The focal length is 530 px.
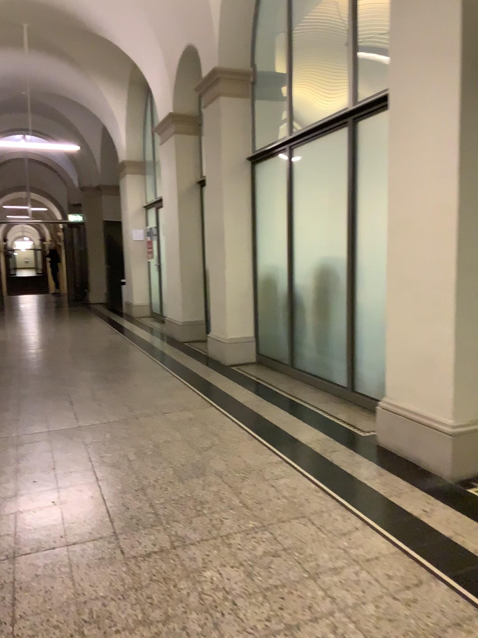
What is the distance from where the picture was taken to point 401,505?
7.95ft

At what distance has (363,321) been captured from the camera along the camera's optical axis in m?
3.92

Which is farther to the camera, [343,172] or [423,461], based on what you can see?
[343,172]

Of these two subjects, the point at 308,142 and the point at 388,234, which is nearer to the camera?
the point at 388,234

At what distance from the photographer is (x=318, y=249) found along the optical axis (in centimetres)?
441

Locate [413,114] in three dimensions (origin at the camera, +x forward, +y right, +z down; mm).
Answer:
(2785, 924, -1039)

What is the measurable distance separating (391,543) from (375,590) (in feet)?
1.06

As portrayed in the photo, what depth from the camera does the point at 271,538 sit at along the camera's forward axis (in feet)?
7.14

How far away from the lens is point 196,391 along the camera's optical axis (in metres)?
4.49

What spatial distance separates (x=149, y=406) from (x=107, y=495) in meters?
1.51

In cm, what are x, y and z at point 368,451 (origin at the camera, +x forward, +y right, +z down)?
(310, 77, 82)

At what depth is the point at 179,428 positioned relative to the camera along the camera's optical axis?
11.8ft

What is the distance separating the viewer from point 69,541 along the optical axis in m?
2.19

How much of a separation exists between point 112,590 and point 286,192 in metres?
3.78

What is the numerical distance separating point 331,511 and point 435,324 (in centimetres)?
109

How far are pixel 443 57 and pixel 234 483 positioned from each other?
2378 millimetres

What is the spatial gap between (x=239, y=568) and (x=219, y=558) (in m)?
0.10

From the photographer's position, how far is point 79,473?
2883mm

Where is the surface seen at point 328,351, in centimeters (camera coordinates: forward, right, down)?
(439, 75, 33)

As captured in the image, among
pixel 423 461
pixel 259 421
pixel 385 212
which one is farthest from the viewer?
pixel 259 421

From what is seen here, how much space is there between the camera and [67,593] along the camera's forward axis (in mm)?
1846

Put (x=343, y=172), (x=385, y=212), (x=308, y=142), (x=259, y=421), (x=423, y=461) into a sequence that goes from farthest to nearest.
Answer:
(x=308, y=142) > (x=343, y=172) > (x=259, y=421) > (x=385, y=212) > (x=423, y=461)
